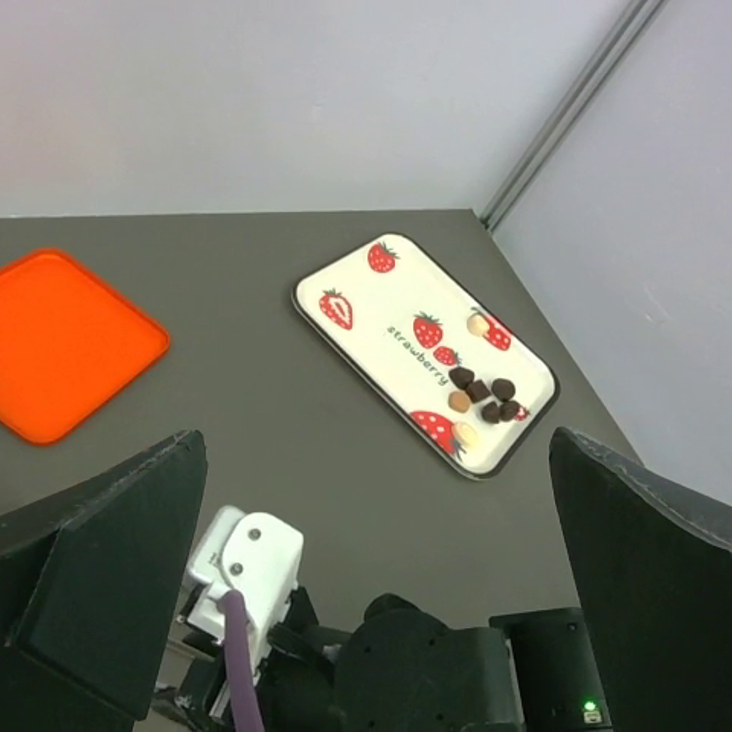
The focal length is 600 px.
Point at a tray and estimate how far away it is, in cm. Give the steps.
Location: (378, 313)
Endpoints: (341, 258), (520, 437)
Size in pixels = √((520 - 341)² + (437 - 258)²) = 253 px
True size ≈ 35.1 cm
Distance = focal length · true size / size in pixels = 600 · 35.1 / 253 = 83.2 cm
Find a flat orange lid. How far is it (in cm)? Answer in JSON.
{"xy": [29, 339], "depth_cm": 60.1}
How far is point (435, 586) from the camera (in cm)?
62.7
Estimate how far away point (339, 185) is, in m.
0.87
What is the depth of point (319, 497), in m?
0.63
